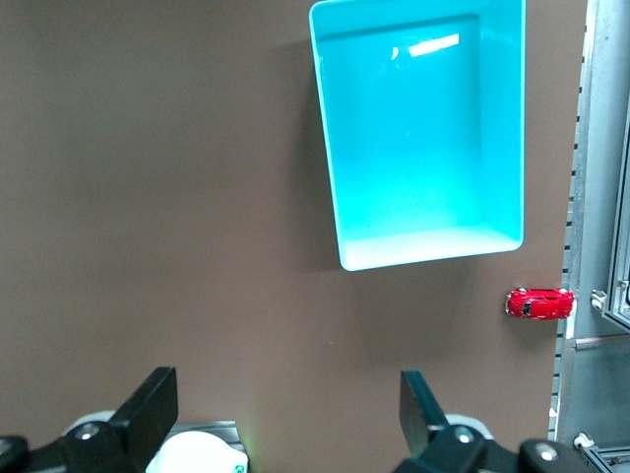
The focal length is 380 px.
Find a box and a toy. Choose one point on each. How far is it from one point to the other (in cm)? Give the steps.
Box: pixel (424, 137), depth: about 55.6 cm
Toy: pixel (538, 303), depth: about 60.1 cm
Gap across the image: about 31.7 cm
Depth gap = 60.1 - 55.6 = 4.5 cm
Straight-line distance = sqrt(gap across the image^2 + depth gap^2) = sqrt(31.7^2 + 4.5^2) = 32.0 cm
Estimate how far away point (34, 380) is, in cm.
66.3
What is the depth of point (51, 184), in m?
0.570
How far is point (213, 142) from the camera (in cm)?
55.6
